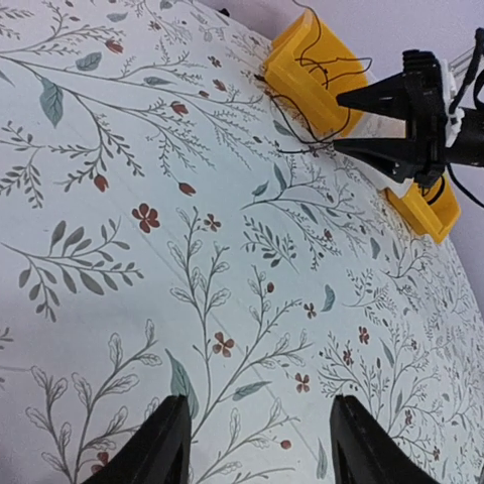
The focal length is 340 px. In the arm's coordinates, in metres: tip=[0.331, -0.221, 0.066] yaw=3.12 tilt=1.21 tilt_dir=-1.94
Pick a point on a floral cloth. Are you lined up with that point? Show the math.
Floral cloth: pixel (140, 252)
Where the gripper would land if lowered vertically: (161, 419)
Gap right in the picture: about -0.023 m
Gap up in the picture: about 0.079 m
Picture right, in the arm's axes = (cos(yaw), sin(yaw)) = (cos(3.12), sin(3.12)) = (-1.000, 0.022)
Picture up, in the arm's axes = (-sin(yaw), cos(yaw)) = (-0.022, -1.000)
Move = gap right * picture right + gap up * picture up = -0.023 * (-1.000, 0.022) + 0.079 * (-0.022, -1.000) = (0.021, -0.080) m
Goal = tip + move = (0.331, -0.221) + (0.021, -0.080) = (0.352, -0.301) m
Distance to move = sqrt(0.021^2 + (-0.080)^2) = 0.083 m
Lined up (within 0.02 m)? 0.083 >= 0.02, so no
